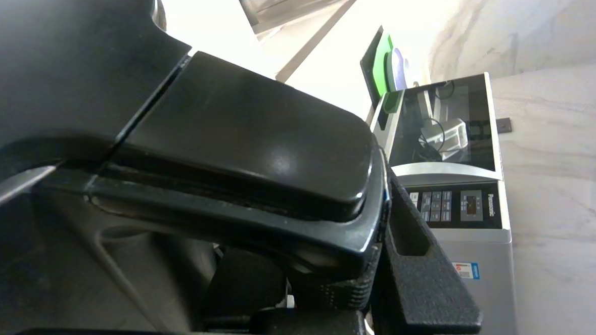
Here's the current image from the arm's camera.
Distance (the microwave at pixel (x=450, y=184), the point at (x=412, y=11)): 105 centimetres.
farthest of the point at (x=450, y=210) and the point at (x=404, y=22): The point at (x=404, y=22).
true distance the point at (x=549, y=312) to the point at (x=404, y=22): 110 centimetres.
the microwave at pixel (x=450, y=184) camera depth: 55 centimetres.
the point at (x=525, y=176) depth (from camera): 94 centimetres.
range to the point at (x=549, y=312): 65 centimetres.
